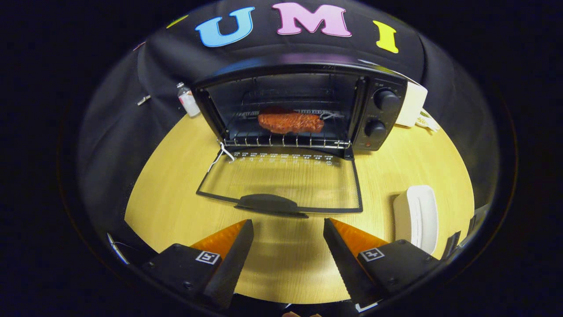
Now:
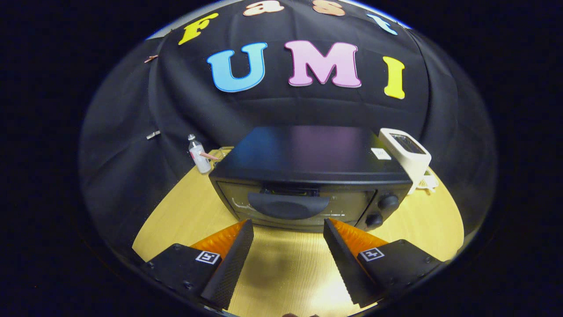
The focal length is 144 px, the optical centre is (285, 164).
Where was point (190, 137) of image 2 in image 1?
[179, 85]
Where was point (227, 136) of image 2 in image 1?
hidden
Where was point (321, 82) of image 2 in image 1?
[310, 31]
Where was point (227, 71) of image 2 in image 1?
[215, 32]
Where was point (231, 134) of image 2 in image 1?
hidden
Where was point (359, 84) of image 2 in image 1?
[349, 35]
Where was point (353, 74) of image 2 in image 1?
[342, 27]
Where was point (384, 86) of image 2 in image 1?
[376, 40]
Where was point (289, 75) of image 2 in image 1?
[277, 27]
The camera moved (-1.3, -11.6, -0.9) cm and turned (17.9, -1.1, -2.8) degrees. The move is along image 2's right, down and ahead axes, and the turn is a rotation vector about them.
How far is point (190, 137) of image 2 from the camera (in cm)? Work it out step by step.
Same point in image 1: (179, 85)
Lens distortion: too large to triangulate
Estimated depth ≈ 45.2 cm
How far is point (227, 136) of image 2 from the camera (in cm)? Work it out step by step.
Same point in image 1: hidden, so can't triangulate
Estimated depth ≈ 74.1 cm
